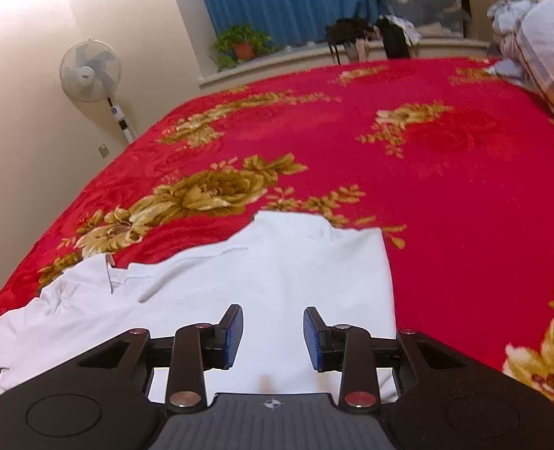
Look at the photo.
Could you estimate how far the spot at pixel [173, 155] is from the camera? The distance between the lens and the spot at pixel [173, 155] is 28.4 inches.
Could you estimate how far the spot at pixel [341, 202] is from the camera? The distance between the lens and the spot at pixel [341, 202] is 14.8 inches.
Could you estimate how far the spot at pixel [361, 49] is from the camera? The distance between the lens and the spot at pixel [361, 49] is 60.1 inches.
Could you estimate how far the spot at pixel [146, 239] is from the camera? The distance between the lens and the spot at pixel [146, 239] is 16.7 inches.
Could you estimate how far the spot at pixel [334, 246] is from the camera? The distance between the lens and the spot at pixel [334, 246] is 10.9 inches.
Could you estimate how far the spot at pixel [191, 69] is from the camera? The distance between the lens and the spot at pixel [191, 69] is 67.7 inches.
